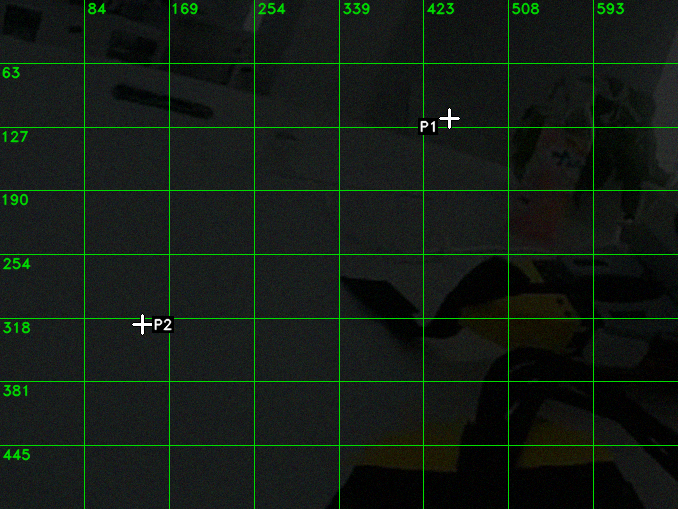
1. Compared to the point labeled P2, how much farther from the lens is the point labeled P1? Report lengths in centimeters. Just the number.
128.4
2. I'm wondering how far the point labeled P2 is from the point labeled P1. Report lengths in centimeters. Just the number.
144.1
